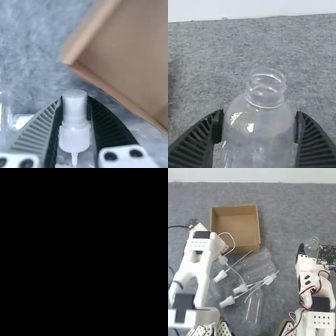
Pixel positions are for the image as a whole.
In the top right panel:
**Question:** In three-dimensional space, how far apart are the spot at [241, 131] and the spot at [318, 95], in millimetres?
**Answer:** 170 mm.

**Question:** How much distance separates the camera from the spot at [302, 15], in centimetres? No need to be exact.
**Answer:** 36 cm.

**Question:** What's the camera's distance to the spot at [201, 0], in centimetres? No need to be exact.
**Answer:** 35 cm.

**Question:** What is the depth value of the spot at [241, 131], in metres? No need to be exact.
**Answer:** 0.12 m.

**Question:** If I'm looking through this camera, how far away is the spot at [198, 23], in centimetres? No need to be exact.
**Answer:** 37 cm.

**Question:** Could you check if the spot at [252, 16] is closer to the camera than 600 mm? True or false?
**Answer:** True.

